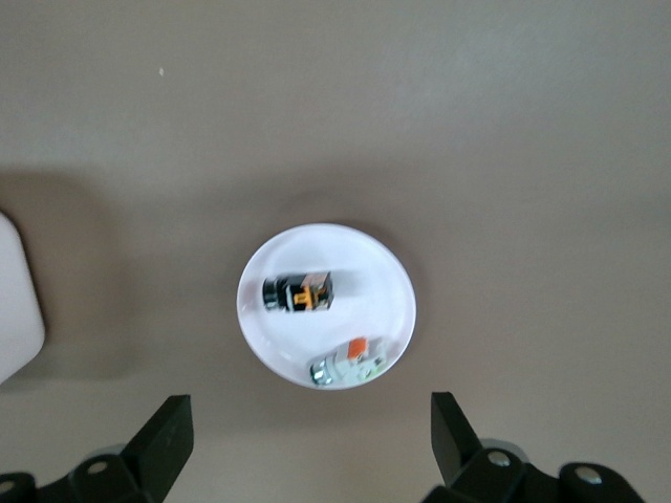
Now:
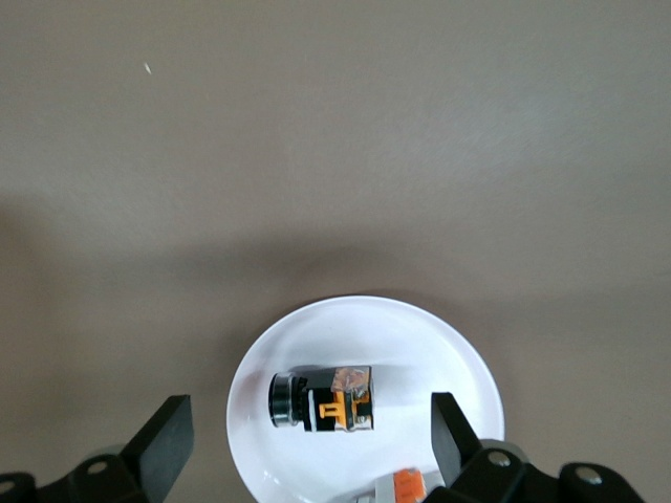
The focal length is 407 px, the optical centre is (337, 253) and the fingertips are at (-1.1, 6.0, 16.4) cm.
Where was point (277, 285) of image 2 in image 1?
[264, 219]
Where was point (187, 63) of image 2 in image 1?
[189, 66]
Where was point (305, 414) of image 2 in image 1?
[285, 301]
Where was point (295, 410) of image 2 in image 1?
[280, 300]
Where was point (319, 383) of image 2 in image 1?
[293, 282]
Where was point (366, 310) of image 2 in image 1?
[325, 234]
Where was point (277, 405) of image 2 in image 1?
[268, 297]
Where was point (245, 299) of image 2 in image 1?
[243, 229]
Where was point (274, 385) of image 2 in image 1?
[265, 285]
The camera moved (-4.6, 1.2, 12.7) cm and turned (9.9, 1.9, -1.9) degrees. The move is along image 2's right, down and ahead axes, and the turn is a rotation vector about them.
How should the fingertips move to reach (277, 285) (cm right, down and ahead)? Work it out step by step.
Same point in image 1: (264, 219)
Lens distortion: small
Without the rotation = (264, 219) rotated by (-9.9, -1.9, 1.9) degrees = (250, 287)
Shift in x = 250 - 277 = -27 px
Pixels from centre = 250 - 337 = -87 px
Depth = (focal length * move right - pixels from centre * move ahead) / shift = (407 * (-4.6) - (-87) * 12.7) / (-27) = (-1872.2 - (-1104.9)) / (-27) = -767.3 / (-27) = 28.4 cm
Right of the camera = (x - centre x) * depth / focal length = (277 - 337) * 28.4 / 407 = -4.2 cm
Down from the camera = (y - centre y) * depth / focal length = (285 - 253) * 28.4 / 407 = 2.2 cm
From the fingertips = (right, down, depth) - fingertips = (-4.2, 2.2, 28.4) - (-1.1, 6.0, 16.4) = (-3.1, -3.8, 12.0) cm
Is that point where the fingertips would close? no
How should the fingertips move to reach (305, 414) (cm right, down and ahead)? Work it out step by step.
Same point in image 1: (285, 301)
Lens distortion: small
Without the rotation = (285, 301) rotated by (-9.9, -1.9, 1.9) degrees = (266, 373)
Shift in y = 373 - 414 = -41 px
Pixels from centre = 373 - 253 = 120 px
Depth = (focal length * move down - pixels from centre * move ahead) / shift = (407 * 1.2 - 120 * 12.7) / (-41) = (488.4 - 1524) / (-41) = -1035.6 / (-41) = 25.3 cm
Right of the camera = (x - centre x) * depth / focal length = (305 - 337) * 25.3 / 407 = -2.0 cm
Down from the camera = (y - centre y) * depth / focal length = (414 - 253) * 25.3 / 407 = 10.0 cm
From the fingertips = (right, down, depth) - fingertips = (-2.0, 10.0, 25.3) - (-1.1, 6.0, 16.4) = (-0.9, 4.0, 8.9) cm
Is that point where the fingertips would close? no
